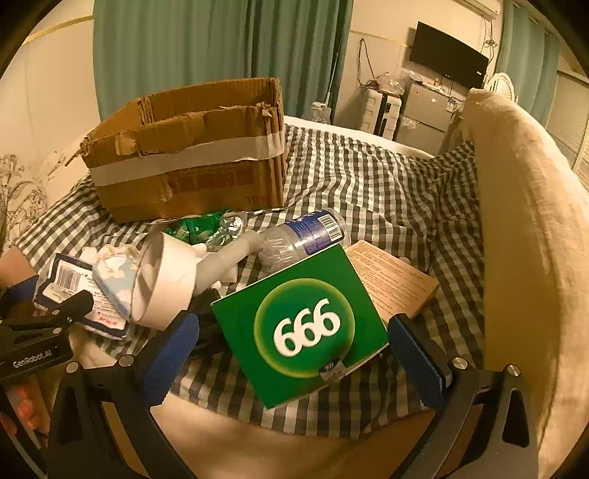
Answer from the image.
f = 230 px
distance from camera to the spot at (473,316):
15 cm.
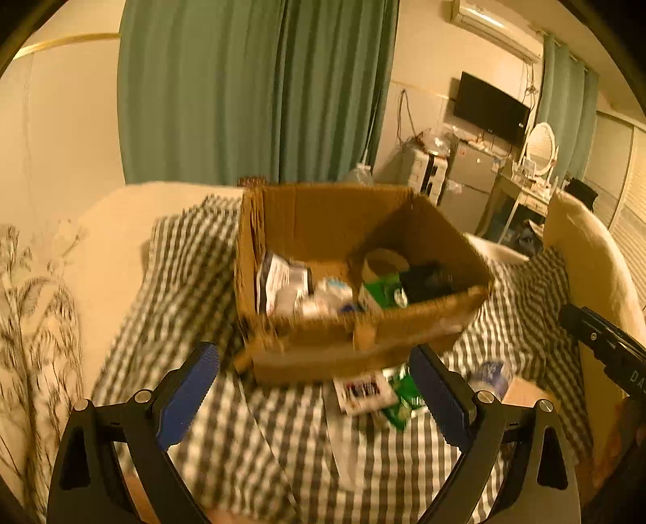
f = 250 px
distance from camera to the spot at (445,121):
156 cm.
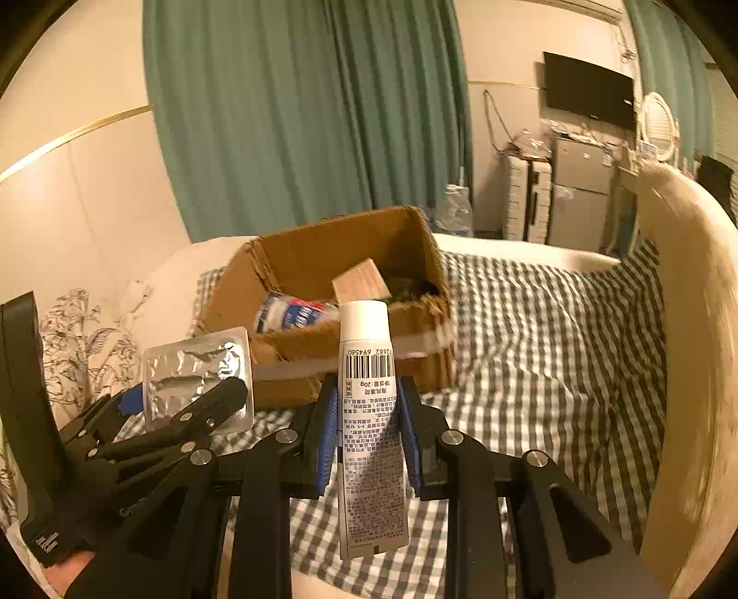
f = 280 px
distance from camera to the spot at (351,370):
11 cm.
